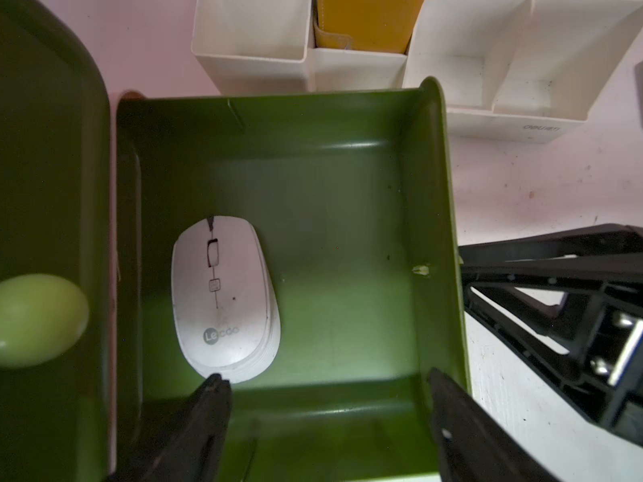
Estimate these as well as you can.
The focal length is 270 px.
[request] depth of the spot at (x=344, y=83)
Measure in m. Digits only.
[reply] 0.248
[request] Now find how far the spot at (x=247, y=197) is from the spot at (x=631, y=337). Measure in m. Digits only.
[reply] 0.201
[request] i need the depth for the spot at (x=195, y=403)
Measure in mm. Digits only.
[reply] 80
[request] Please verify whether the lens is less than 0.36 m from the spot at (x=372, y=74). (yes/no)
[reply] Yes
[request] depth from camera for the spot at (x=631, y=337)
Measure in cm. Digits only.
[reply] 10.0
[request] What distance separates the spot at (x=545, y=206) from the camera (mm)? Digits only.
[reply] 264
